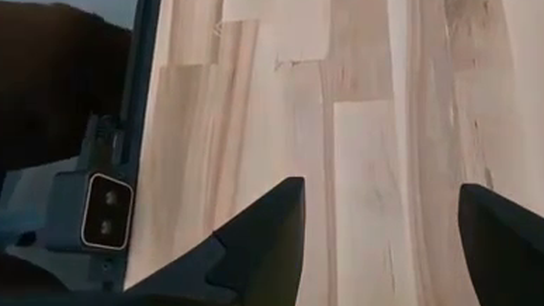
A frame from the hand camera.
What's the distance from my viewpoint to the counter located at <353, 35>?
33.7 centimeters.
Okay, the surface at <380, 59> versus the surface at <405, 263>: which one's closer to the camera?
The surface at <405, 263>.
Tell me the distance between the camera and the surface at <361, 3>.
34.3 centimeters.
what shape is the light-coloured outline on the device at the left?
a rounded rectangle
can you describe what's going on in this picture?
a camera is looking down at a light wooden surface made of joined planks, with two dark gripper fingers poking in from the bottom and right. on the left, past the edge of the wood, there's some dark equipment. nothing is being held between the fingers.
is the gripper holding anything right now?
no, it's empty
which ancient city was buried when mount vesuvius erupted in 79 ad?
pompeii was buried under ash and pumice, along with nearby towns like herculaneum.
